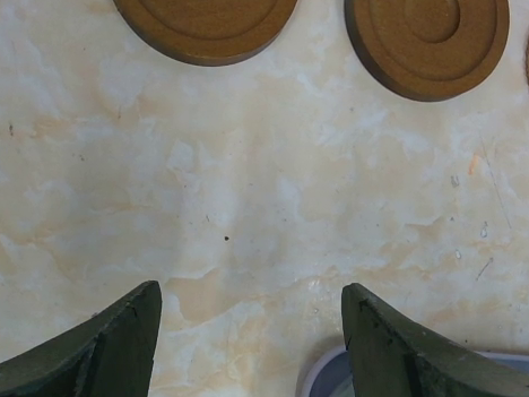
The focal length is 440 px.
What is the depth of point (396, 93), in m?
0.275
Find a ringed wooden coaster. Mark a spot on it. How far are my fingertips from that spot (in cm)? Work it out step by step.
Where the fingertips would meet: at (251, 295), depth ≈ 14.9 cm
Ringed wooden coaster: at (206, 16), depth ≈ 24.4 cm
Ahead = object depth − fingertip depth = 24.4 − 14.9 = 9.5 cm
Right of the fingertips ≈ -2.5 cm
Down from the fingertips ≈ -14.3 cm
Total distance = √(ahead² + right² + down²) = √(9.5² + (-2.5)² + (-14.3)²) = 17.3 cm
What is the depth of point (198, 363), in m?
0.249
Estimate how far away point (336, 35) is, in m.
0.268
